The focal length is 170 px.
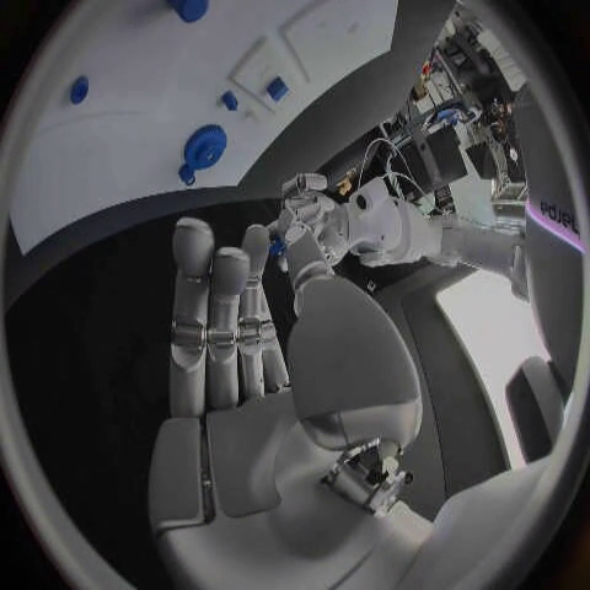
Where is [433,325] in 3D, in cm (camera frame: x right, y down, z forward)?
(190.1, 33.2, 170.8)

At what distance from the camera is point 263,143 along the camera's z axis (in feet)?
0.849

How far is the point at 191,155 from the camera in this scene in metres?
0.157

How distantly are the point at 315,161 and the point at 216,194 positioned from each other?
0.391m

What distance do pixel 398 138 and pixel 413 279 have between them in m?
2.187

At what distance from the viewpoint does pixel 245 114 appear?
17.0cm

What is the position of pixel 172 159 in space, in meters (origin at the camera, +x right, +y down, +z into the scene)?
(-0.149, -0.137, 0.151)

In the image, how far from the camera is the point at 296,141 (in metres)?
0.332

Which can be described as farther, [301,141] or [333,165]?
[333,165]

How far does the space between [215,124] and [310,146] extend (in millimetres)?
327

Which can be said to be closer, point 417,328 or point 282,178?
point 282,178

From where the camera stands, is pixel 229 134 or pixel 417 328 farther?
pixel 417 328

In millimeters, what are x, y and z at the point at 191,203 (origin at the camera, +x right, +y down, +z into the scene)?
(-196, -143, 273)

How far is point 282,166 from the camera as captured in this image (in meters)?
0.413

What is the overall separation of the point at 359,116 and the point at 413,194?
975 millimetres

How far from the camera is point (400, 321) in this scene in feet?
6.961

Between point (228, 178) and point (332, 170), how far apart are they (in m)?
1.259

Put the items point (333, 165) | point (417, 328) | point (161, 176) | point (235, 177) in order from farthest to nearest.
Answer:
point (417, 328) → point (333, 165) → point (235, 177) → point (161, 176)

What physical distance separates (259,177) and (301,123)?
16.4 cm

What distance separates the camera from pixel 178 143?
0.138 meters

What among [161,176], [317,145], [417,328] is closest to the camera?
[161,176]

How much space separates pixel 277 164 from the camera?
382mm

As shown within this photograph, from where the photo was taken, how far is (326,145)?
0.441 meters
